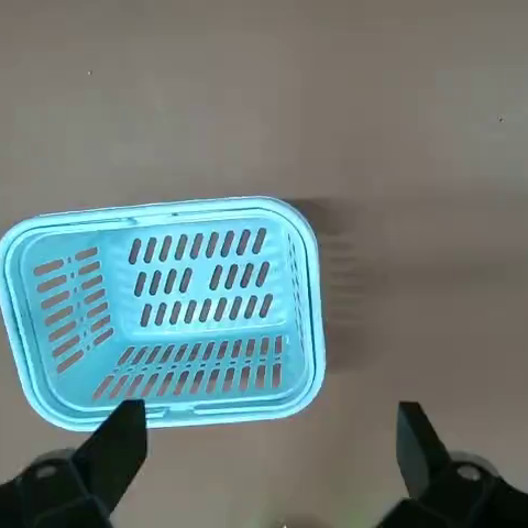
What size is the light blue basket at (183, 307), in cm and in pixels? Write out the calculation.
True size ≈ 32.2 cm
Opposite edges: (6, 327), (320, 303)
Apparent size = sqrt((320 - 6)^2 + (327 - 303)^2) = 315 px
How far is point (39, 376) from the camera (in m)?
0.455
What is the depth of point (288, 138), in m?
0.564
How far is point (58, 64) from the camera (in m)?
0.543
